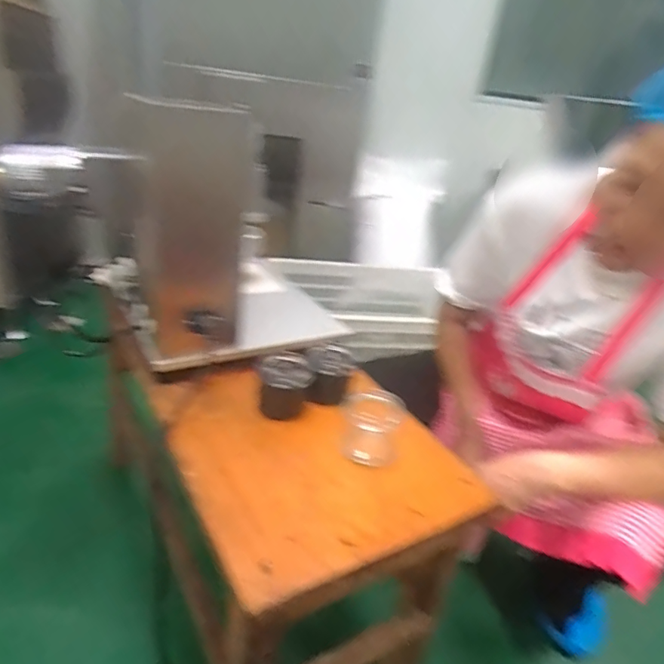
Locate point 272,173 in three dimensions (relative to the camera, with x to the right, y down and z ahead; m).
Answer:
(-0.206, -0.552, 1.684)

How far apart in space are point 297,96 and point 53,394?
1128 millimetres

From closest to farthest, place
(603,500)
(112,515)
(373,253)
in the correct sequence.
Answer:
(603,500)
(112,515)
(373,253)

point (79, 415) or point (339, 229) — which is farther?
point (339, 229)

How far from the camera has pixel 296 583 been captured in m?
0.401

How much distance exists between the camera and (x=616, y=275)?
673 mm

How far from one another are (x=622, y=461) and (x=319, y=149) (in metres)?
1.414

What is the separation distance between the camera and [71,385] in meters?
1.235

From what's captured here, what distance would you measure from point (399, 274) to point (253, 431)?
1.061 meters

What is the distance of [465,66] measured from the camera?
189.3 cm

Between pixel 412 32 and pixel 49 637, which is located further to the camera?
pixel 412 32

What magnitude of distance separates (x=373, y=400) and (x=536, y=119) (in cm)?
196.1

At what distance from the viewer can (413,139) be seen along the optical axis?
190.5 cm

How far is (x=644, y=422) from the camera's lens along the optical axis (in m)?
0.811

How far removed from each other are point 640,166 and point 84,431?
1.152 m

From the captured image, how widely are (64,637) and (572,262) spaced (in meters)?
0.916

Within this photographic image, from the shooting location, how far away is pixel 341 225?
191.5 cm

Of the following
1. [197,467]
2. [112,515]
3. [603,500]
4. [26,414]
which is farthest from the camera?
[26,414]

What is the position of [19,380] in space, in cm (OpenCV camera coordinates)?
(-80.8, 12.6, 124.3)

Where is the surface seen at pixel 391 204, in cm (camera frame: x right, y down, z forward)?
(24.4, -52.4, 200.2)

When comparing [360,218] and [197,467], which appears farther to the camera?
[360,218]

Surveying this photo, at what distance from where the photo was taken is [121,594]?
2.459 ft

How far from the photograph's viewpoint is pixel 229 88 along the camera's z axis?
1.303 metres
